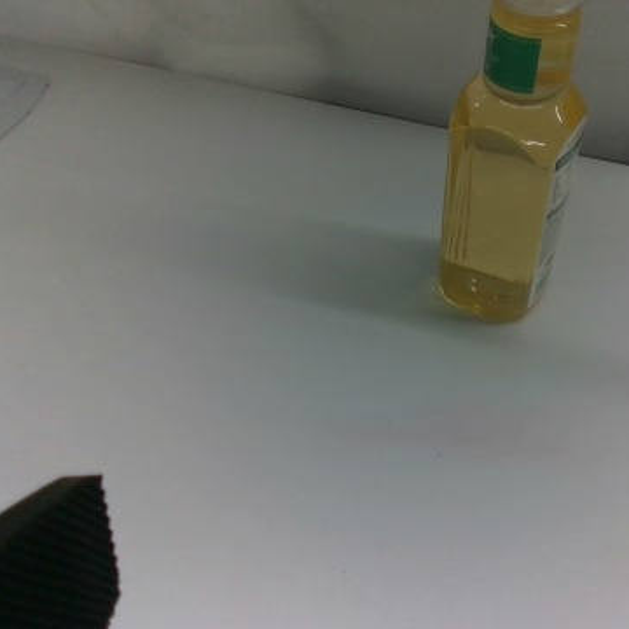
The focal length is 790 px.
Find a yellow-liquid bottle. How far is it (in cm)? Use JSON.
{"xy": [518, 116], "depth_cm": 36.2}
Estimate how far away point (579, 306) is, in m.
0.474
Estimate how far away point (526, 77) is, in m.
0.349
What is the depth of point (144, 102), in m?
0.604
